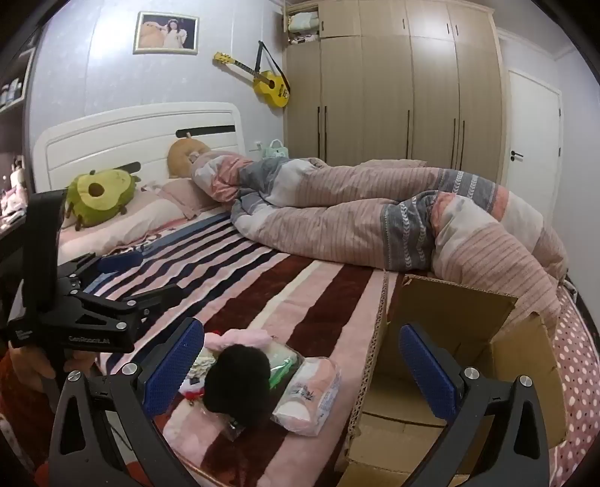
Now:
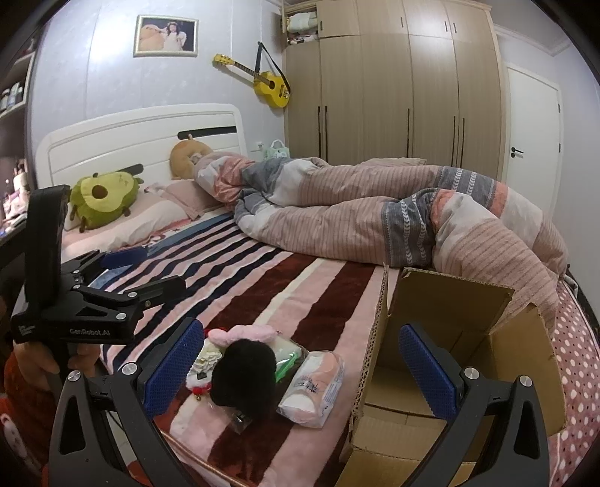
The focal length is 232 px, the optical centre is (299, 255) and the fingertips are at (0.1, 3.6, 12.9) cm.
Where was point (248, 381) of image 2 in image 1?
[241, 388]
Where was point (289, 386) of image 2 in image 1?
[284, 393]
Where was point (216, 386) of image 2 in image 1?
[209, 392]
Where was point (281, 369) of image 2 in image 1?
[275, 375]
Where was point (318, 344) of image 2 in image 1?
[315, 350]
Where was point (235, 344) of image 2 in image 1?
[228, 349]
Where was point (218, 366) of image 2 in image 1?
[211, 372]
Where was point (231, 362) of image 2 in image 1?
[224, 368]
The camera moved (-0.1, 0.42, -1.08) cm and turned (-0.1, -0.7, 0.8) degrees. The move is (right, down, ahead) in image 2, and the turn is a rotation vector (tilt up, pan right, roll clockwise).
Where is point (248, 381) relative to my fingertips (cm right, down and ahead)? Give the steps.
In image 1: (241, 388)
Lens distortion: too large to triangulate
Depth: about 22.9 cm
Right of the camera: about -5.7 cm
Down from the camera: about 14.1 cm
Offset = (right, down, depth) - fingertips = (-5.7, 14.1, 22.9) - (0.1, 3.6, 12.9) = (-5.8, 10.5, 10.0) cm
Between the fingers? no
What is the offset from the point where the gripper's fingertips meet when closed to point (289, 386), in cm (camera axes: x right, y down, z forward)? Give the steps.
In image 1: (284, 393)
Lens distortion: too large to triangulate
Depth: about 26.1 cm
Right of the camera: about -1.2 cm
Down from the camera: about 16.6 cm
Offset = (right, down, depth) - fingertips = (-1.2, 16.6, 26.1) - (0.1, 3.6, 12.9) = (-1.3, 13.0, 13.2) cm
Between the fingers? no
